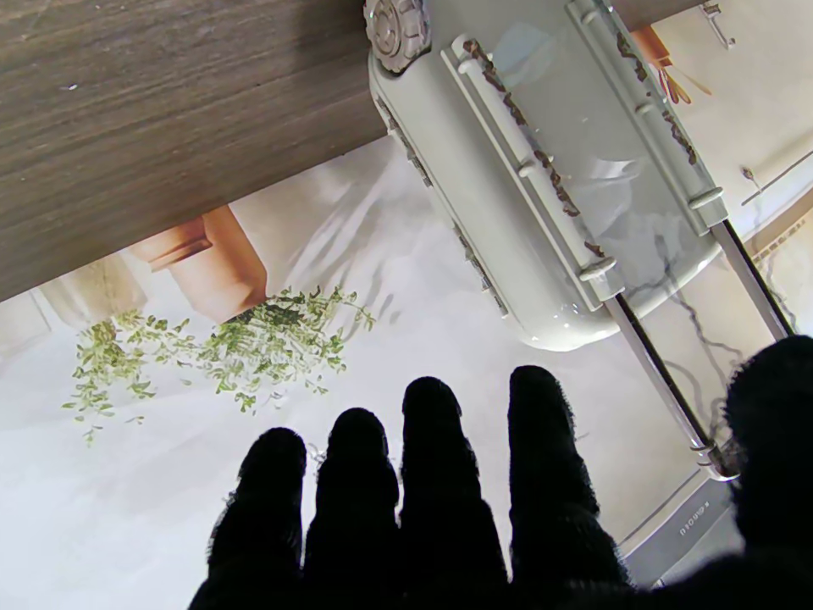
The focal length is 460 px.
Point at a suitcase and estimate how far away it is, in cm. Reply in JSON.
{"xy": [529, 117], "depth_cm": 29.9}
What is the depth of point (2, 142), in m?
0.263
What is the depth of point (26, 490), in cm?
40.1
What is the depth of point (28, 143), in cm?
27.5
